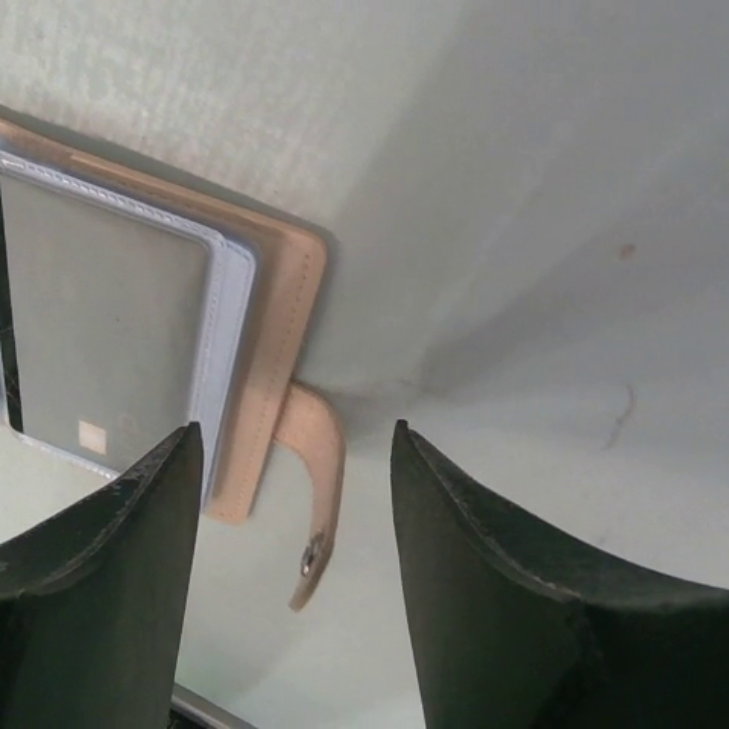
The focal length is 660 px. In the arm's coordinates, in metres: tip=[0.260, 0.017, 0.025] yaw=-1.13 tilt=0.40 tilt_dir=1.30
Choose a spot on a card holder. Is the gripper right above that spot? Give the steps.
Card holder: pixel (278, 327)
Going straight down, the gripper lands at: (316, 392)
Gap right in the picture ≈ -0.009 m
Gap up in the picture ≈ 0.018 m
Picture right, in the arm's axes = (cos(yaw), sin(yaw)) = (cos(-1.13), sin(-1.13)) = (0.427, -0.904)
Picture up, in the arm's axes = (-sin(yaw), cos(yaw)) = (0.904, 0.427)
Move = gap right * picture right + gap up * picture up = -0.009 * (0.427, -0.904) + 0.018 * (0.904, 0.427) = (0.012, 0.016) m
New position = tip + move = (0.260, 0.017) + (0.012, 0.016) = (0.272, 0.033) m
Length of the move = sqrt(0.012^2 + 0.016^2) = 0.02000 m
Lined up (within 0.02 m)? 0.02000 >= 0.02, so no
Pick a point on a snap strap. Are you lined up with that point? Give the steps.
Snap strap: pixel (322, 432)
Going straight down, the gripper lands at: (316, 392)
Gap right in the picture ≈ 0.002 m
Gap up in the picture ≈ -0.013 m
Picture right, in the arm's axes = (cos(yaw), sin(yaw)) = (cos(-1.13), sin(-1.13)) = (0.427, -0.904)
Picture up, in the arm's axes = (-sin(yaw), cos(yaw)) = (0.904, 0.427)
Move = gap right * picture right + gap up * picture up = 0.002 * (0.427, -0.904) + (-0.013) * (0.904, 0.427) = (-0.011, -0.007) m
New position = tip + move = (0.260, 0.017) + (-0.011, -0.007) = (0.249, 0.010) m
Length of the move = sqrt((-0.011)^2 + (-0.007)^2) = 0.013 m
Lined up (within 0.02 m)? 0.013 < 0.02, so yes
